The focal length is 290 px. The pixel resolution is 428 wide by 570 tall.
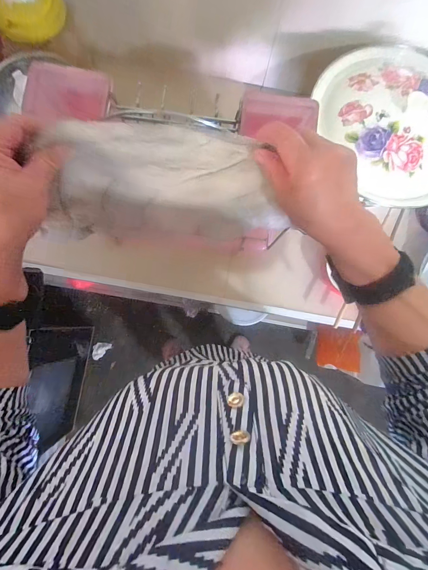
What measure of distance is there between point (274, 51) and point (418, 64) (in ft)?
0.827

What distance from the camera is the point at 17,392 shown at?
0.985 ft

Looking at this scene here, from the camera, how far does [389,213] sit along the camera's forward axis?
0.558 m

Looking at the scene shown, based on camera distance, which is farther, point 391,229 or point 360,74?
point 391,229

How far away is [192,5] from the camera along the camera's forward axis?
504 mm

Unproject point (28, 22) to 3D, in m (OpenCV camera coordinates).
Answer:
(-0.307, -0.434, 0.483)

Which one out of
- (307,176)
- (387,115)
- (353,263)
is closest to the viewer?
(307,176)

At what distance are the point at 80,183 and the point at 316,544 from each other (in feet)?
1.147

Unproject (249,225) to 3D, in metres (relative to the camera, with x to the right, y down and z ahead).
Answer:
(0.047, -0.079, 0.387)

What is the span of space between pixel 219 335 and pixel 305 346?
1.328 feet

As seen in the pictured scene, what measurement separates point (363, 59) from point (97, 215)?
51.0cm

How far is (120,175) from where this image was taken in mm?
319

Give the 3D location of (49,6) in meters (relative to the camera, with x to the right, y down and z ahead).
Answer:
(-0.268, -0.455, 0.478)

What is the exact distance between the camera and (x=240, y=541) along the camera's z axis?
0.135m

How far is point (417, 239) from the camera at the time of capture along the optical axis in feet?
1.986

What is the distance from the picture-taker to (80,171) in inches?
11.96

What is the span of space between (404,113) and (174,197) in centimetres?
39.3

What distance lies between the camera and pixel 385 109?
1.499 ft

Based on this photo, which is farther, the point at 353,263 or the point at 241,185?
the point at 241,185

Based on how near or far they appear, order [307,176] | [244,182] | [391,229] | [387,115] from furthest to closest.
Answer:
[391,229], [387,115], [244,182], [307,176]

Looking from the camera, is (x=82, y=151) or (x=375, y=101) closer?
(x=82, y=151)

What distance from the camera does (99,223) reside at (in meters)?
0.395

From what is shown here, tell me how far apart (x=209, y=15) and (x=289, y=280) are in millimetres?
500
